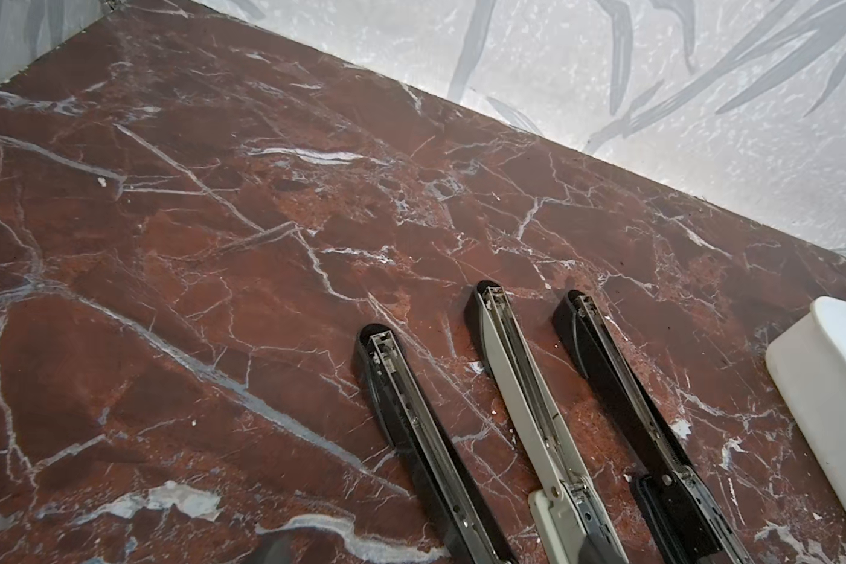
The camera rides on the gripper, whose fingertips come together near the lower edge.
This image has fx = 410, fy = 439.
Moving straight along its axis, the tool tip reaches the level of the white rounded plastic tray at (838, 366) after 22 cm.
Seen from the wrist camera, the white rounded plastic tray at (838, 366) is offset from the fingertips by 34 cm right.
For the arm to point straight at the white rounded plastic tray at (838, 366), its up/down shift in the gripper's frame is 9 cm down.
